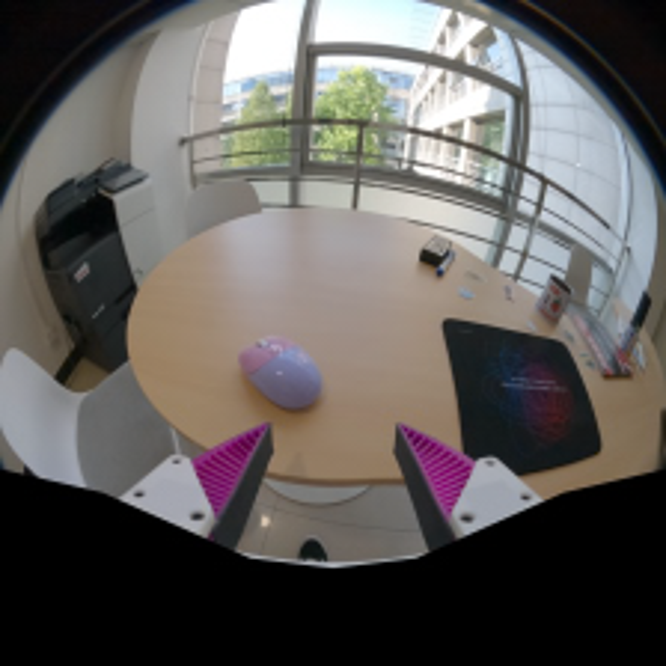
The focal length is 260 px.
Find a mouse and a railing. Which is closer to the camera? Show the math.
Mouse: at (283, 373), depth ≈ 24.4 cm
Railing: at (483, 182), depth ≈ 128.6 cm
Comparison: 24.4 < 128.6
Closer to the camera: mouse
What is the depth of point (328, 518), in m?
0.740
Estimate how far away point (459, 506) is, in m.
0.065
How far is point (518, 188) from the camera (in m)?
1.198
